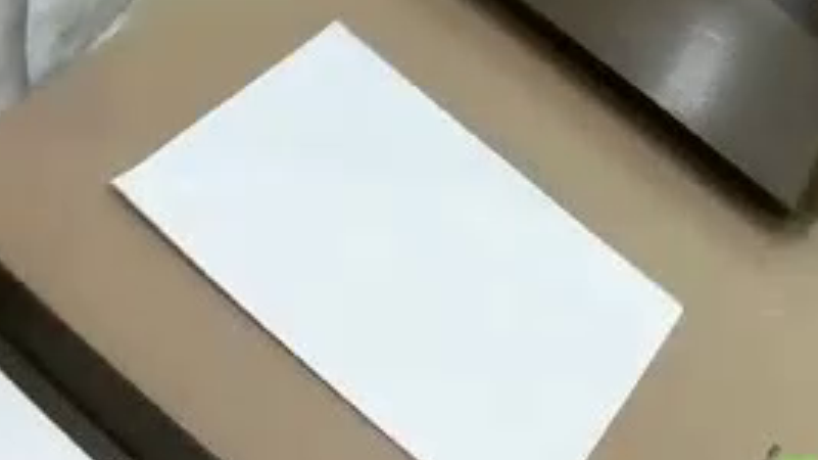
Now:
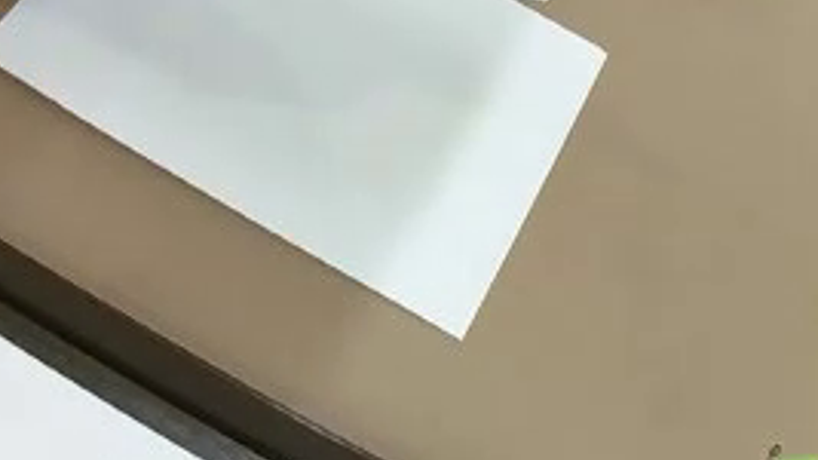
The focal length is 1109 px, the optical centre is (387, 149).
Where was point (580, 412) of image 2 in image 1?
out of view
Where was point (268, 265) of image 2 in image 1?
[357, 447]
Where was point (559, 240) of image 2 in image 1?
out of view
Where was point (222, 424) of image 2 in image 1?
out of view
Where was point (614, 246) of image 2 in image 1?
out of view
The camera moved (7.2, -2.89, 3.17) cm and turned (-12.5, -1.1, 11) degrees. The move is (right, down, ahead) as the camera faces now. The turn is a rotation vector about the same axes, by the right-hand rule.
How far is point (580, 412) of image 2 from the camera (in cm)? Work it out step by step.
Same point in image 1: out of view, so can't triangulate
Depth by eye ≈ 54.5 cm
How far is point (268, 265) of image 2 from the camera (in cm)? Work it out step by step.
Same point in image 1: (357, 447)
Lens distortion: small
Corrected for the turn = (357, 447) rotated by (12.5, 1.1, -11) degrees = (412, 198)
Disparity in x = 412 - 268 = 144 px
Pixels from centre = 412 - 387 = 25 px
Depth = (focal length * move right - pixels from centre * move ahead) / disparity = (1109 * 7.2 - 25 * 3.17) / 144 = (7984.8 - 79.25) / 144 = 7905.55 / 144 = 54.9 cm
